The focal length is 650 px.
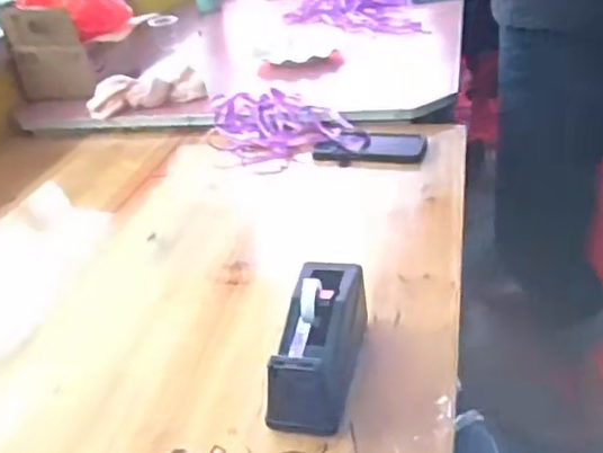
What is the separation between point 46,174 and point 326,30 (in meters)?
0.709

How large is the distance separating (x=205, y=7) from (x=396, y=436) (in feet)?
5.116

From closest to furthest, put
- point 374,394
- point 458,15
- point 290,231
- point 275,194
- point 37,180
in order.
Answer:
point 374,394 < point 290,231 < point 275,194 < point 37,180 < point 458,15

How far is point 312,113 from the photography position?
3.484 feet

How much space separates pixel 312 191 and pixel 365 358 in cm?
34.5

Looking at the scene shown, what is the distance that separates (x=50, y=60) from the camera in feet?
3.973

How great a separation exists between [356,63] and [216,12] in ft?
2.305

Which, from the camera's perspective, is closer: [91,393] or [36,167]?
[91,393]

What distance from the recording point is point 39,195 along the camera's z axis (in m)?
0.983

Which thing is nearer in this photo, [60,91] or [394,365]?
[394,365]

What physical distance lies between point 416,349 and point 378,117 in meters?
0.537

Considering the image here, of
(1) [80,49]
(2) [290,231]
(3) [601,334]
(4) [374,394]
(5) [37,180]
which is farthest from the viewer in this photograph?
(3) [601,334]

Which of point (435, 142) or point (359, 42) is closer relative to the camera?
point (435, 142)

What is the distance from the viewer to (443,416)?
523 millimetres

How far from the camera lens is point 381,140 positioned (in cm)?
97.7

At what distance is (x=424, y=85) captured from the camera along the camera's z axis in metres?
1.182

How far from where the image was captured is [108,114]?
3.814 feet

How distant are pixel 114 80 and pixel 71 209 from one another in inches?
12.72

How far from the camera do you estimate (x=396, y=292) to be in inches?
26.47

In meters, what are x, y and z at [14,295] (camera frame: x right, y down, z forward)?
(-0.330, 0.079, 0.756)

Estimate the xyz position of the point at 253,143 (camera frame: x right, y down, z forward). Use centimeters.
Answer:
(-7.6, -13.3, 104.5)

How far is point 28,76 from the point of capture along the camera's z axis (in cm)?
123.5

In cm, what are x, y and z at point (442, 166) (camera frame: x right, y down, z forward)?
(19.6, -8.3, 89.4)
